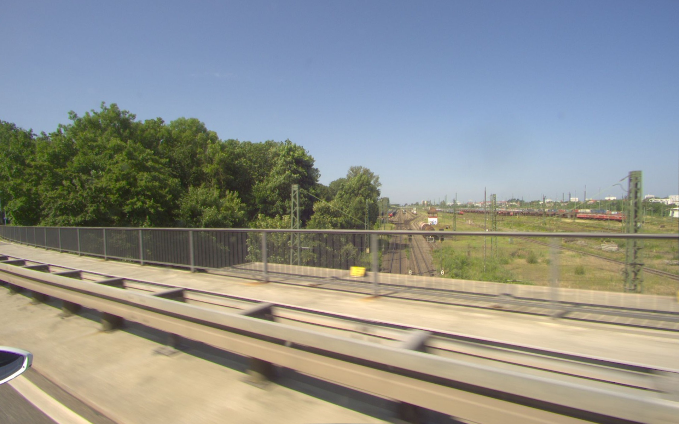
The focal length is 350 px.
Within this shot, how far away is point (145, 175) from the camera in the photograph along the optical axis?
3365 cm

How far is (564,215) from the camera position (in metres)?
17.7

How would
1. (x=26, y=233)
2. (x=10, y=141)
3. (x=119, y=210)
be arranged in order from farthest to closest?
(x=10, y=141) > (x=119, y=210) > (x=26, y=233)

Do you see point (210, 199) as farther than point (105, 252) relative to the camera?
Yes

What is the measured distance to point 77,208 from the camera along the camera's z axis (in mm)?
27319

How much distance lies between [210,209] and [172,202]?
565 cm

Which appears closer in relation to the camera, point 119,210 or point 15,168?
point 119,210

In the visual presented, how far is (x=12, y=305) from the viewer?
5.69 meters

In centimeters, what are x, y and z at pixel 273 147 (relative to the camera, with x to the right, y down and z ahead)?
(-1244, -1268, 6466)

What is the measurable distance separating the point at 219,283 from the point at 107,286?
3.03 m

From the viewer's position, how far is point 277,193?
59323 mm

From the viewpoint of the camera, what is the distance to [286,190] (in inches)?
2438

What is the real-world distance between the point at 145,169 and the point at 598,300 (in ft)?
164

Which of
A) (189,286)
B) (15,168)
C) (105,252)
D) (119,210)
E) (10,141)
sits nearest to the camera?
(189,286)

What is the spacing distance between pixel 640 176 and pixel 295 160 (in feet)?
168

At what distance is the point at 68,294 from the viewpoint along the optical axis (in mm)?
4349

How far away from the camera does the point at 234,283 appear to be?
6.75 m

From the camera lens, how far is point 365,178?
75155mm

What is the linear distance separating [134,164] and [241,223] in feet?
43.7

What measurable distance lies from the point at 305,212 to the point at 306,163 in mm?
9428

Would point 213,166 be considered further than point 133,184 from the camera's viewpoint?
Yes

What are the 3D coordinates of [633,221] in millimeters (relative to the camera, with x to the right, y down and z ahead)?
(14398, 124, 17025)

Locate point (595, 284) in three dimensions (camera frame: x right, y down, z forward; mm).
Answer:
(31166, 7703, 42364)
